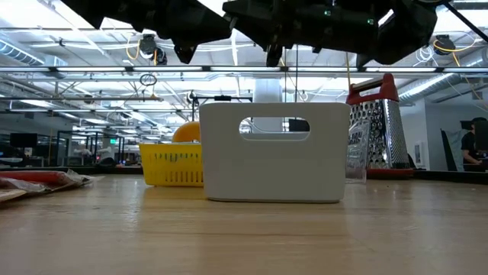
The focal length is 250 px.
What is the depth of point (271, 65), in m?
0.42
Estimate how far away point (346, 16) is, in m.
0.33
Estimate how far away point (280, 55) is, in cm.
39.8
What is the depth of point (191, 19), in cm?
32.3
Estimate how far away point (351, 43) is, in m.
0.34
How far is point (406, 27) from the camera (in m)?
0.32
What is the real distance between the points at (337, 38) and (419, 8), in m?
0.12
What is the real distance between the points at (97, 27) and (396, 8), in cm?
42.2
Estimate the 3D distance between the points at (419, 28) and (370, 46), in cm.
5.8
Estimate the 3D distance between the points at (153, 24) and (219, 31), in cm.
9.0
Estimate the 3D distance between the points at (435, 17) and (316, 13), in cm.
16.2
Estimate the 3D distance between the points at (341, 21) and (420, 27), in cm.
9.7
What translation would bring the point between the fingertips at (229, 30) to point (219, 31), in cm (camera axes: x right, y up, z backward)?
-1.3, 0.1, -0.8
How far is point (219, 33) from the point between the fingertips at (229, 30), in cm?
1.7
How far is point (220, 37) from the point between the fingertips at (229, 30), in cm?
1.7
